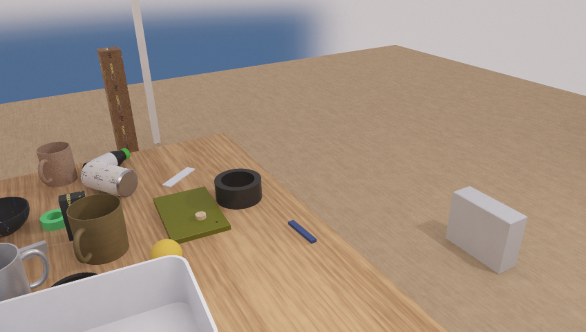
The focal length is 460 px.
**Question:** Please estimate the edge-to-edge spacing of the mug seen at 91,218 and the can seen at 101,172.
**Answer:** 14 centimeters.

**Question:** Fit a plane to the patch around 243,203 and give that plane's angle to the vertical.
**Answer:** 0 deg.

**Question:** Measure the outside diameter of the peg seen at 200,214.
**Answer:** 2 centimeters.

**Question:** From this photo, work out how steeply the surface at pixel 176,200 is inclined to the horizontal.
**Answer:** 0 deg.

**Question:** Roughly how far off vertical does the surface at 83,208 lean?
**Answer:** 0 deg.

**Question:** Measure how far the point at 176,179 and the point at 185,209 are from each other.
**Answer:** 16 centimeters.

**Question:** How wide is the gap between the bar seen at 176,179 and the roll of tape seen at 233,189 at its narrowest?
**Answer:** 12 centimeters.

